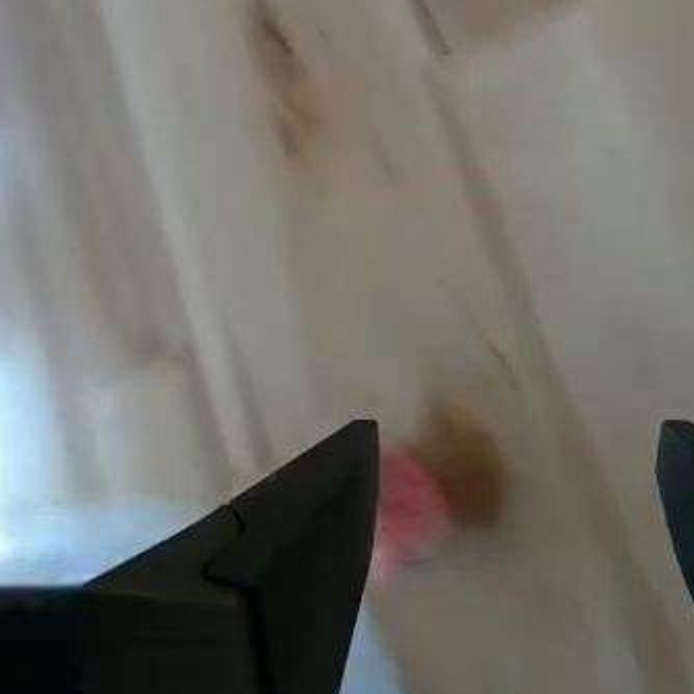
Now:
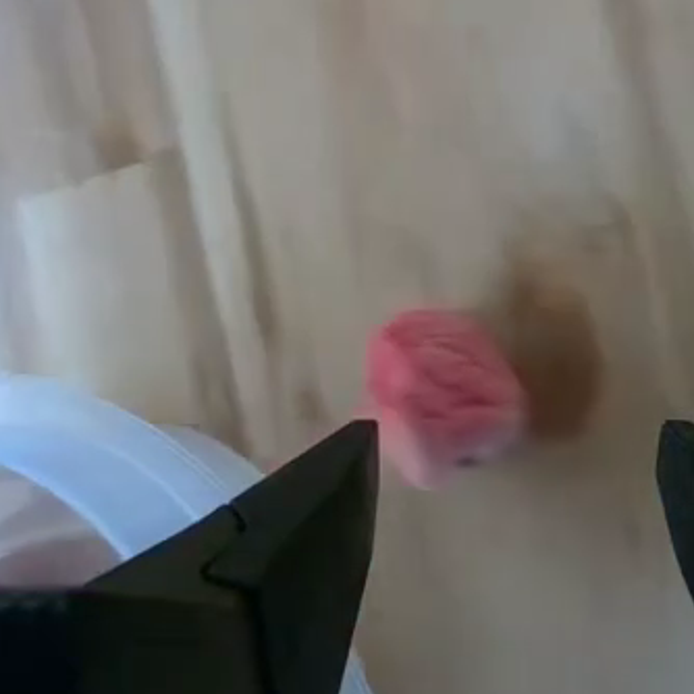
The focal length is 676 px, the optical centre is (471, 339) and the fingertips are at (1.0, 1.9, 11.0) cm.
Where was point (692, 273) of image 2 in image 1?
[560, 396]
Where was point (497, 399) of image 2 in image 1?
[431, 511]
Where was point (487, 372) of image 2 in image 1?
[421, 491]
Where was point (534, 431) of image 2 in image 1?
[462, 530]
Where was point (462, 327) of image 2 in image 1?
[400, 457]
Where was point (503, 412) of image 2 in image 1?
[437, 520]
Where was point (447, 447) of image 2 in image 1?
[398, 553]
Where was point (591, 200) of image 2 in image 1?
[480, 351]
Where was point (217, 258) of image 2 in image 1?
[225, 419]
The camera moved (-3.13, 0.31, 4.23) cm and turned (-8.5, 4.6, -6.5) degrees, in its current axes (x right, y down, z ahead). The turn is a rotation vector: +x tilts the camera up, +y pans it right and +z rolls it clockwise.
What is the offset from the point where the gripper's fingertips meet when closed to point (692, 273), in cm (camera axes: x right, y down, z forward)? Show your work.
In image 1: (560, 396)
Lens distortion: small
With the camera's turn undone = (560, 396) rotated by (8.5, -4.6, 6.5) degrees = (504, 302)
Parallax in x = 504 - 692 = -188 px
Pixels from centre = 504 - 471 = 33 px
Depth = (focal length * move right - pixels from centre * move ahead) / parallax = (676 * (-3.13) - 33 * 4.23) / (-188) = (-2115.88 - 139.59) / (-188) = -2255.47 / (-188) = 12.0 cm
Right of the camera = (x - centre x) * depth / focal length = (692 - 471) * 12.0 / 676 = 3.9 cm
Down from the camera = (y - centre y) * depth / focal length = (273 - 339) * 12.0 / 676 = -1.2 cm
From the fingertips = (right, down, depth) - fingertips = (3.9, -1.2, 12.0) - (1.0, 1.9, 11.0) = (2.9, -3.1, 1.0) cm
Would the fingertips close on that exact spot? no
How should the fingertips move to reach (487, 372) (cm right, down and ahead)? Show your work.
In image 1: (421, 491)
Lens distortion: small
With the camera's turn undone = (421, 491) rotated by (8.5, -4.6, 6.5) degrees = (357, 380)
Parallax in x = 357 - 487 = -130 px
Pixels from centre = 357 - 471 = -114 px
Depth = (focal length * move right - pixels from centre * move ahead) / parallax = (676 * (-3.13) - (-114) * 4.23) / (-130) = (-2115.88 - (-482.22)) / (-130) = -1633.66 / (-130) = 12.6 cm
Right of the camera = (x - centre x) * depth / focal length = (487 - 471) * 12.6 / 676 = 0.3 cm
Down from the camera = (y - centre y) * depth / focal length = (372 - 339) * 12.6 / 676 = 0.6 cm
From the fingertips = (right, down, depth) - fingertips = (0.3, 0.6, 12.6) - (1.0, 1.9, 11.0) = (-0.7, -1.3, 1.6) cm
Would the fingertips close on that exact spot? no
